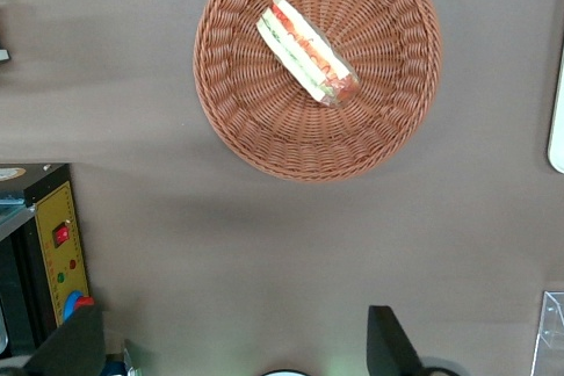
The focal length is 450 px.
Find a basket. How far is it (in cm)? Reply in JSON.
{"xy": [245, 115], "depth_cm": 59.5}
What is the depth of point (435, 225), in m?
0.649
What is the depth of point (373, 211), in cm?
64.7
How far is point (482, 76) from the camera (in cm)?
58.4
